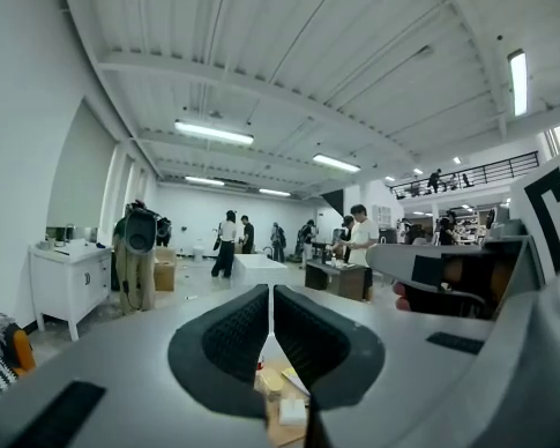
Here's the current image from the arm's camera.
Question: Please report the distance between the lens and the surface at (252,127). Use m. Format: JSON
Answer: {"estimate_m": 2.57}

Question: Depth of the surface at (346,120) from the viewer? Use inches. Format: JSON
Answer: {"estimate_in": 85}

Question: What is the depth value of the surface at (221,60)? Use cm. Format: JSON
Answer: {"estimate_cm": 126}

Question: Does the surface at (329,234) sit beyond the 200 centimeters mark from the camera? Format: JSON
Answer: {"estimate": true}

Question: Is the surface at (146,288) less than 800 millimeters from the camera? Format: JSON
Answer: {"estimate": false}

